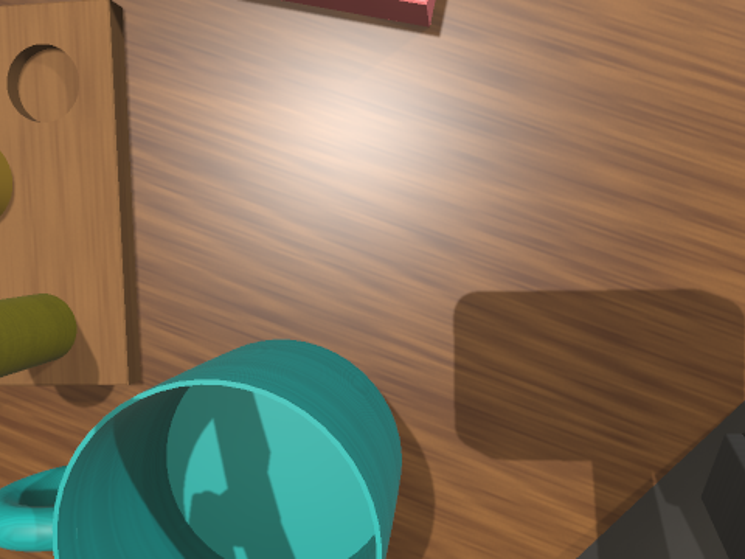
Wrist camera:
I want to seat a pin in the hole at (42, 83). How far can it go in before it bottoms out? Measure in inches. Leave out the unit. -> 0.2
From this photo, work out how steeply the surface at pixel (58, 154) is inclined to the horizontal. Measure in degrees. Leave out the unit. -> 0
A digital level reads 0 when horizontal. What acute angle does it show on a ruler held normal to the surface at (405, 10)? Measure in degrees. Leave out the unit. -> 0
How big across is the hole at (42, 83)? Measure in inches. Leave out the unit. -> 0.9
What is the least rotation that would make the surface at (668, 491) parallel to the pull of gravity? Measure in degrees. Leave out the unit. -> 0
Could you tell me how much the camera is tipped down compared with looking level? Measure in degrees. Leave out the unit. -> 82
